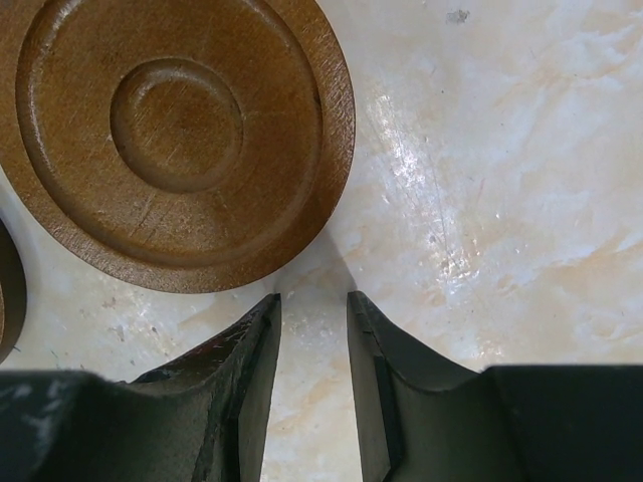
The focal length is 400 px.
Q1. How far away from the viewer does the surface at <465, 142> sit?
A1. 13.4cm

Q2. How far away from the viewer does the surface at <545, 82> sit?
A2. 12.9cm

Q3. How far away from the viewer does the surface at <482, 46> sit?
A3. 12.4cm

Q4. How far away from the viewer does the surface at <130, 298> sit?
A4. 14.7cm

